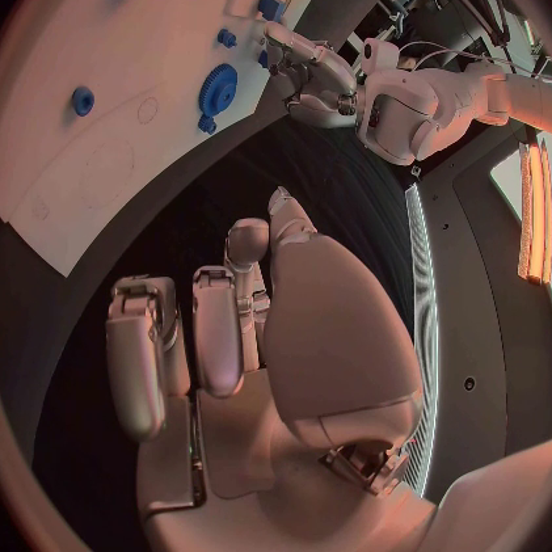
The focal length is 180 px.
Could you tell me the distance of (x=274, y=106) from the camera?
402 millimetres

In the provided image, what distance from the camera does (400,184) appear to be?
2.07 meters

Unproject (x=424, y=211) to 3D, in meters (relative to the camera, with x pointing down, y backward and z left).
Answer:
(-0.658, -1.759, -1.950)

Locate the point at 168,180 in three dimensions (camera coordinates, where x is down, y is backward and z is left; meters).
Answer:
(-0.122, -0.242, 0.177)

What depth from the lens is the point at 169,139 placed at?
0.557 ft

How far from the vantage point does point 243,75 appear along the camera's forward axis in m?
0.19

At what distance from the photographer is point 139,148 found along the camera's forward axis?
13.5 centimetres

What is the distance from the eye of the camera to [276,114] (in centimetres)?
45.7

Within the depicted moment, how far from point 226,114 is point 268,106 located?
19.1cm

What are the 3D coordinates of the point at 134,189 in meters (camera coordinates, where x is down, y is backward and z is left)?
(-0.081, -0.166, 0.174)

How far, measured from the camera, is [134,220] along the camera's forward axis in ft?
0.69

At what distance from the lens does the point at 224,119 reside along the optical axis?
24.9 centimetres

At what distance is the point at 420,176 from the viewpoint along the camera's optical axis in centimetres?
198.2
